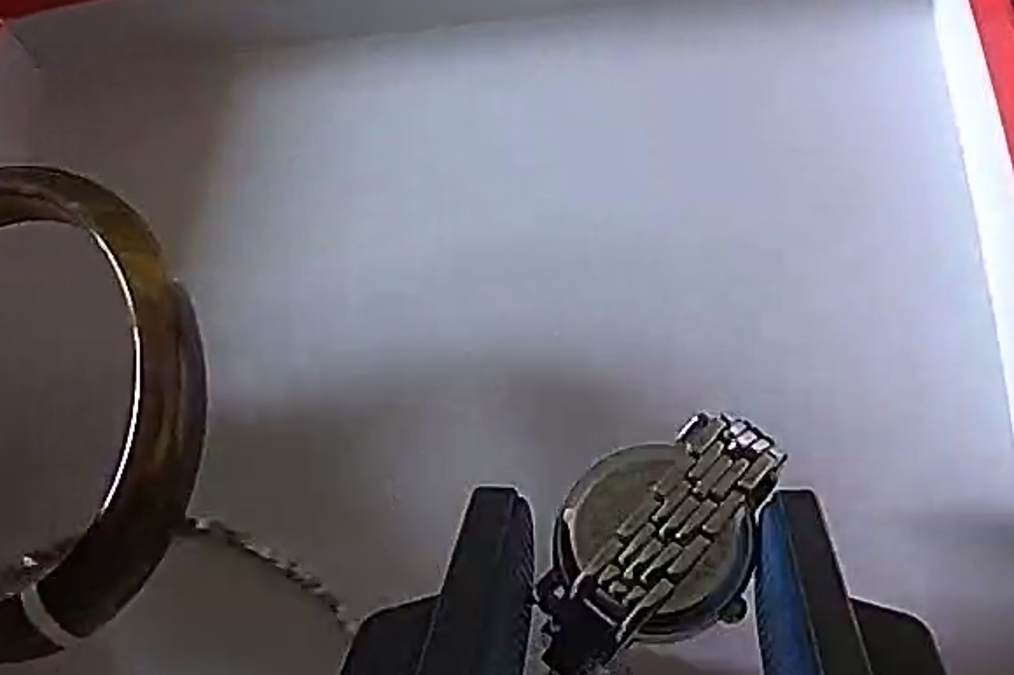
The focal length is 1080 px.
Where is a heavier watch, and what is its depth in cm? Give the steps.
Pixel: (665, 542)
Opposite edges: (593, 466), (699, 628)
Size in the image = √((699 - 593)² + (628 - 466)²) = 194 px
Real size ≈ 2.2 cm
Distance = focal length × real size / size in the image = 1080 × 2.2 / 194 = 12.2 cm
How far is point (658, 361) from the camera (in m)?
0.167
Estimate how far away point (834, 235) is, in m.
0.176
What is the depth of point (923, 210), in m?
0.175
